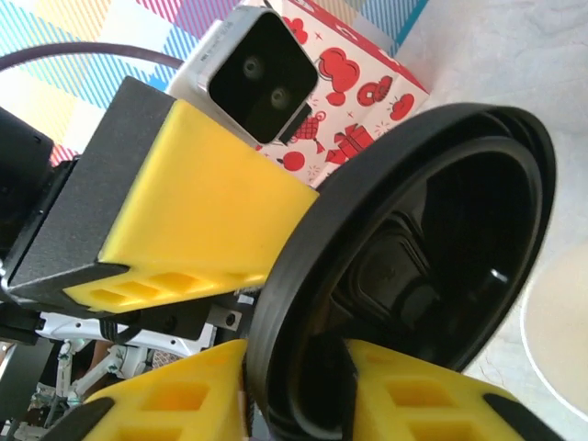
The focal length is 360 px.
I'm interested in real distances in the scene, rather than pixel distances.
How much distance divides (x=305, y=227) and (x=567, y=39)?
0.420m

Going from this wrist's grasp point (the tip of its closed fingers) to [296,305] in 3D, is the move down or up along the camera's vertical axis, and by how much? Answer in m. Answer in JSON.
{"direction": "up", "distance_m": 0.020}

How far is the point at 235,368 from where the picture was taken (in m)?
0.074

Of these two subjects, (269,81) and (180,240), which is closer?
(180,240)

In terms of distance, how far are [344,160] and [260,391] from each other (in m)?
0.512

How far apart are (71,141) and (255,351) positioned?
680mm

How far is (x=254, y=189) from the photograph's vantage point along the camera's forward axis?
69 millimetres

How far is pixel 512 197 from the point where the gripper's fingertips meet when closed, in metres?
0.073

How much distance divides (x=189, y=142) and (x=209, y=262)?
2.2 centimetres

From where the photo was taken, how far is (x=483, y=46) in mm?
436

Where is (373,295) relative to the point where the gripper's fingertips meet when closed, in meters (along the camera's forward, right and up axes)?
(0.025, 0.026, 0.011)

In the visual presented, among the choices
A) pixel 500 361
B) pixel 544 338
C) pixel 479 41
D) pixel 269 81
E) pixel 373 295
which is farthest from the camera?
pixel 479 41

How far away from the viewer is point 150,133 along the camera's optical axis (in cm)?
6.8

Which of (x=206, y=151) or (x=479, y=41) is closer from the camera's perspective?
(x=206, y=151)

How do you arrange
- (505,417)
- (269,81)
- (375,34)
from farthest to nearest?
(375,34) → (269,81) → (505,417)

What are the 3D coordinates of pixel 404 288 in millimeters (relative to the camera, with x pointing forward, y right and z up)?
(124, 39, -23)

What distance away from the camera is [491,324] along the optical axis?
12.8 centimetres

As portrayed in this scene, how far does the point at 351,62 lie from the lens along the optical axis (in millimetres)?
450

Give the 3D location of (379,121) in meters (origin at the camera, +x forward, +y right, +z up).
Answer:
(0.514, 0.129, 0.143)

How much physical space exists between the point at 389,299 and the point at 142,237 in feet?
0.286

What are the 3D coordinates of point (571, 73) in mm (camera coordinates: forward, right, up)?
(327, 257, 136)

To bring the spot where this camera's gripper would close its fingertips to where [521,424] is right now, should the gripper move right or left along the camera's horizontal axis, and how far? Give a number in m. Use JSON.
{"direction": "right", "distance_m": 0.034}

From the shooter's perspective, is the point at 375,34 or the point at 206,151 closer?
the point at 206,151

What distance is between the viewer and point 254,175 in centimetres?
6.9

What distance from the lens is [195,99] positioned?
0.146 m

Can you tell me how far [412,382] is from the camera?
70mm

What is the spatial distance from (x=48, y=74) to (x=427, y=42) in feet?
1.935
